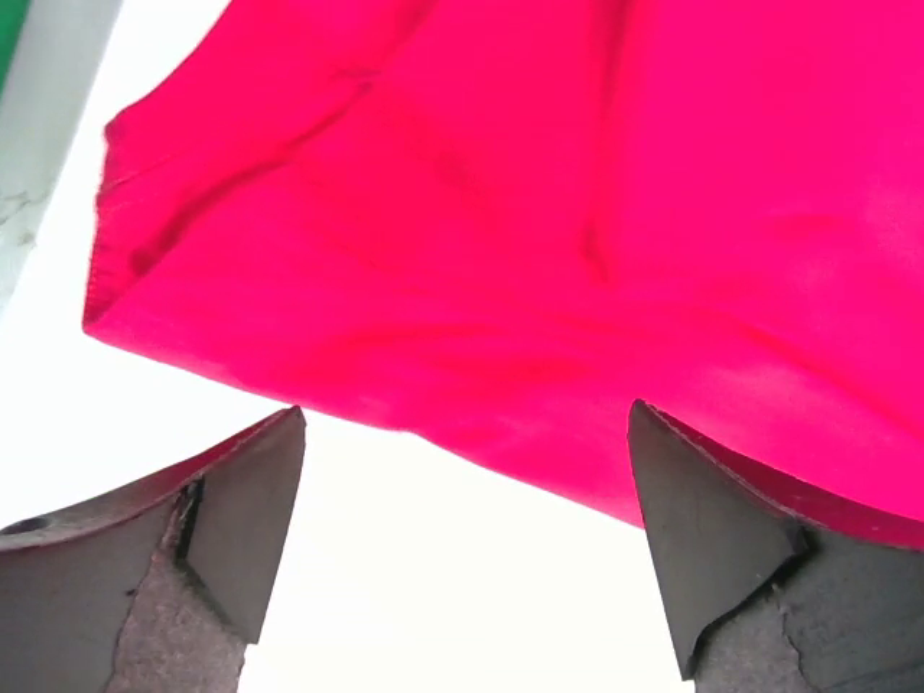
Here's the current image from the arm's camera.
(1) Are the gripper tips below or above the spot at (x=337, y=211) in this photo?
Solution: Below.
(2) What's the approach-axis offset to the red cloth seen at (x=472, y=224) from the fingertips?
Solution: About 0.087 metres.
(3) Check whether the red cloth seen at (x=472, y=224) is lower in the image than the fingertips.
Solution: No.
